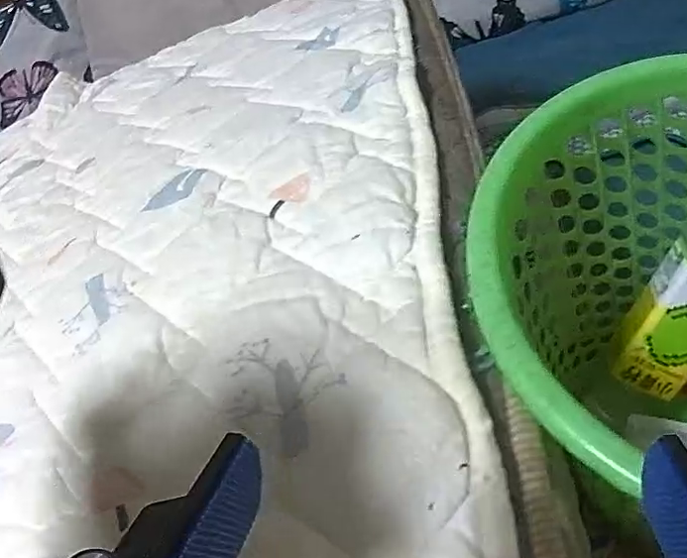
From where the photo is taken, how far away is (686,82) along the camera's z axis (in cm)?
29.2

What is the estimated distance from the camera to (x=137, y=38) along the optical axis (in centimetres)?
118.5

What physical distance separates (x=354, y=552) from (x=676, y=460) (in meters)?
0.123

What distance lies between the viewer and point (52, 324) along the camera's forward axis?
342mm

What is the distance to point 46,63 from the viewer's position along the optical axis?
123.2cm

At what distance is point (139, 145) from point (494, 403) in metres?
0.373

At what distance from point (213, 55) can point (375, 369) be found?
436 mm

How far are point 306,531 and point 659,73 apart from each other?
0.290 meters

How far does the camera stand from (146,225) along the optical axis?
0.374 m

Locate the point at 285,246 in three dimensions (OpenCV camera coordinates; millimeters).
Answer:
(-30, -16, 307)

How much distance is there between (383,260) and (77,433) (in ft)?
0.558

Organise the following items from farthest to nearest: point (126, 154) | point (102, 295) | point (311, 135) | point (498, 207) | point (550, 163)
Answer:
point (126, 154) > point (311, 135) > point (102, 295) > point (550, 163) > point (498, 207)

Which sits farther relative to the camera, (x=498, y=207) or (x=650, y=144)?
(x=650, y=144)

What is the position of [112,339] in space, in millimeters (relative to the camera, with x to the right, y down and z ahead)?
(-124, 31, 308)

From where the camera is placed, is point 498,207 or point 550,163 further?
point 550,163

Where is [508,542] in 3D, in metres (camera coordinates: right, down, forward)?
(0.048, 0.082, 0.171)

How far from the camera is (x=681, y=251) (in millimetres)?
328

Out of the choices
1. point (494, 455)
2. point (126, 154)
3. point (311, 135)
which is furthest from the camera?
point (126, 154)

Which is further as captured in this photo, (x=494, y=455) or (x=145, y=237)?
(x=145, y=237)

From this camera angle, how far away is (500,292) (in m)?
0.230

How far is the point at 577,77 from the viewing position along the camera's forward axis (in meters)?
0.887

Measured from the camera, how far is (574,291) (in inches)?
14.08

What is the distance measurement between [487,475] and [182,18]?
1.193 m
